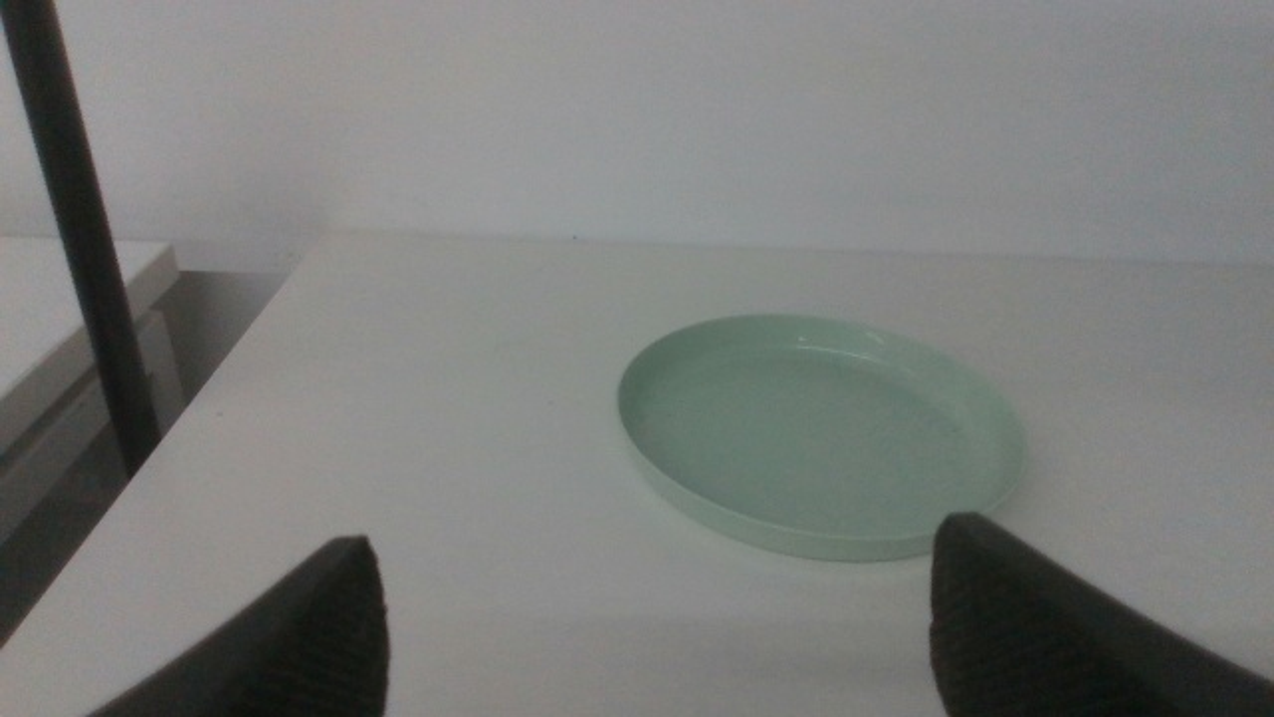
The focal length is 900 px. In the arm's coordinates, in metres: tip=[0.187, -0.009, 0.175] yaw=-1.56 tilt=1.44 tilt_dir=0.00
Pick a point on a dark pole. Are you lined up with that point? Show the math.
Dark pole: at (90, 238)
Going straight down, the gripper lands: below the picture
Error right in the picture ≈ -0.224 m
Error up in the picture ≈ 0.264 m
Picture right, in the arm's axes = (cos(yaw), sin(yaw)) = (cos(-1.56), sin(-1.56)) = (0.011, -1.000)
Picture up, in the arm's axes = (-sin(yaw), cos(yaw)) = (1.000, 0.011)
Move = error right × picture right + error up × picture up = -0.224 × (0.011, -1.000) + 0.264 × (1.000, 0.011) = (0.262, 0.227) m
Target = tip + move = (0.187, -0.009) + (0.262, 0.227) = (0.449, 0.218) m
Distance to move = √(0.262² + 0.227²) = 0.347 m
Lined up (within 0.02 m)? 0.347 ≥ 0.02, so no
